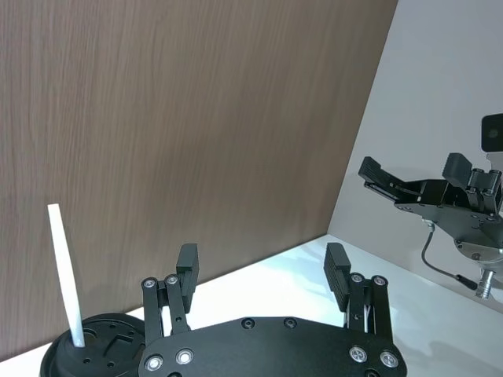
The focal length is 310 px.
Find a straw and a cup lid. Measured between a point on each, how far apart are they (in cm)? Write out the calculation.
Straw: at (64, 276), depth ~ 22.1 cm
Cup lid: at (90, 357), depth ~ 22.9 cm
Difference in the image plane ~ 6.5 cm
Depth difference = 22.9 - 22.1 = 0.8 cm
Straight-line distance = sqrt(difference in the image plane**2 + depth difference**2) = sqrt(6.5**2 + 0.8**2) = 6.5 cm
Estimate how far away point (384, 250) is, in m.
0.860
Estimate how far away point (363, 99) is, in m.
0.818
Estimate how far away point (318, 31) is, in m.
0.557
